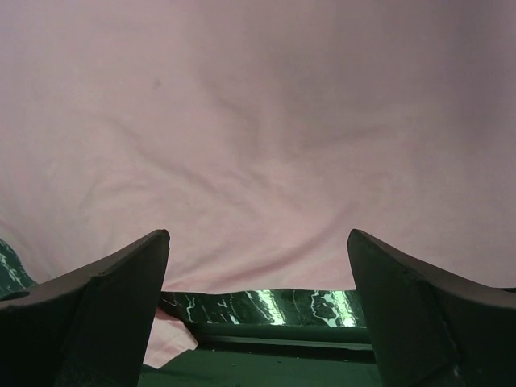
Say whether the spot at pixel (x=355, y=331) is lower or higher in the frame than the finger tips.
Lower.

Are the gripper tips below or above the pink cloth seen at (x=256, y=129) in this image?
Below.

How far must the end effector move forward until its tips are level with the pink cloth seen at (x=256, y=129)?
Around 0.098 m.

